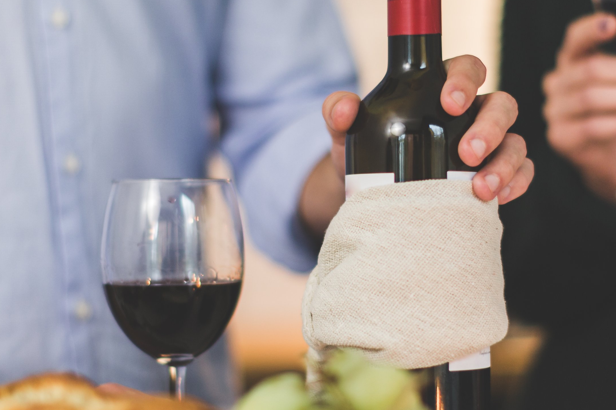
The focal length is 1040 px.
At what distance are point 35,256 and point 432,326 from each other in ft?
1.90

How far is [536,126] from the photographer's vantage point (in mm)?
1379

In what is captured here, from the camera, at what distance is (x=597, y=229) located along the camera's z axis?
1245 mm

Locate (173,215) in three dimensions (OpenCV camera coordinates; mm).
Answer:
(-89, 7, 695)

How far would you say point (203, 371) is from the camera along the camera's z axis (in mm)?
1177

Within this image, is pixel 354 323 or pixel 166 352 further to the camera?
pixel 166 352

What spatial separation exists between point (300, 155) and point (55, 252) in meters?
0.28

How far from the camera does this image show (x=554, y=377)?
4.53 feet

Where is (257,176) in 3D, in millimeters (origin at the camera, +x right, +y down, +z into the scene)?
(-58, -33, 1204)

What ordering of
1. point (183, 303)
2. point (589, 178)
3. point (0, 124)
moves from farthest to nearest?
1. point (589, 178)
2. point (0, 124)
3. point (183, 303)

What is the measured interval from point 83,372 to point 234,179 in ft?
1.02

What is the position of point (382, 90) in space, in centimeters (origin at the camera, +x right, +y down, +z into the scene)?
(5, -7, 66)

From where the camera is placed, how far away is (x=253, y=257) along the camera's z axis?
3.19 metres

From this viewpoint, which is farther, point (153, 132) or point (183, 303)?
point (153, 132)

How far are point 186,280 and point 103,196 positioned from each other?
43cm

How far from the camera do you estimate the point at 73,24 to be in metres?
1.08

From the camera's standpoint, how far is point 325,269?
629 mm

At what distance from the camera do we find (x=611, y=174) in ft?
4.03

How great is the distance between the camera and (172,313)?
694mm

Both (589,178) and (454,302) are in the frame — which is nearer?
(454,302)

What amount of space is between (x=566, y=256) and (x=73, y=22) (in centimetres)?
67

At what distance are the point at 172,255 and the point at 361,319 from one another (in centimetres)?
16

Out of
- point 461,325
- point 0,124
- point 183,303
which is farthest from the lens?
point 0,124
